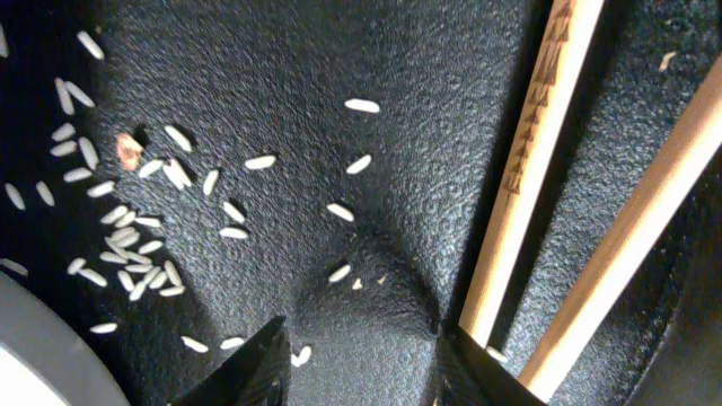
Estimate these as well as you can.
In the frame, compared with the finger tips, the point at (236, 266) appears higher.
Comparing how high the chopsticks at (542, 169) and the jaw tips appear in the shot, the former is higher.
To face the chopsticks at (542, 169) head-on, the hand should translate 0.039m right and 0.045m up.
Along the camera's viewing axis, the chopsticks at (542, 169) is 0.076m out.
